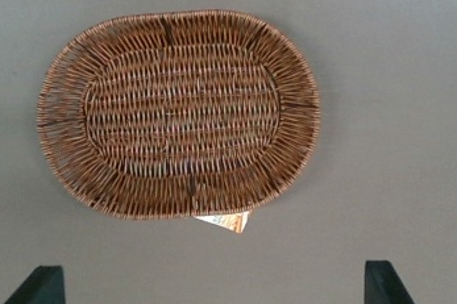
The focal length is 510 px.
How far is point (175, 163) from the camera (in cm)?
57.7
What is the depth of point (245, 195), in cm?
56.3
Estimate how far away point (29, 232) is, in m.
0.593
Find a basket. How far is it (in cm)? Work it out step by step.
Pixel: (175, 115)
Edge pixels: (37, 124), (319, 105)
Size in the image = √((319 - 37)² + (124 - 105)²) = 283 px
Real size ≈ 30.2 cm
Depth = focal length × real size / size in the image = 510 × 30.2 / 283 = 54.4 cm
